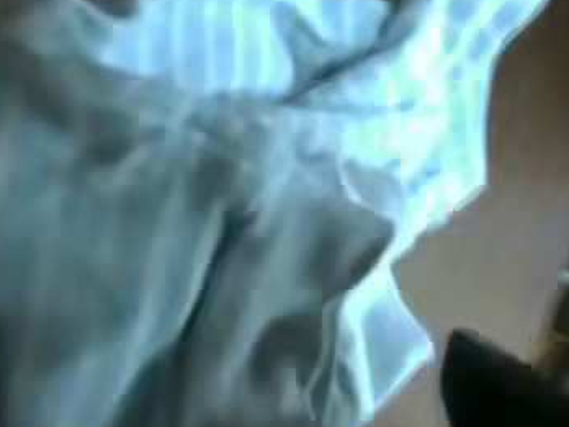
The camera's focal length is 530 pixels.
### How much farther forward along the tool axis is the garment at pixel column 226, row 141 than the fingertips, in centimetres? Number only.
2.8

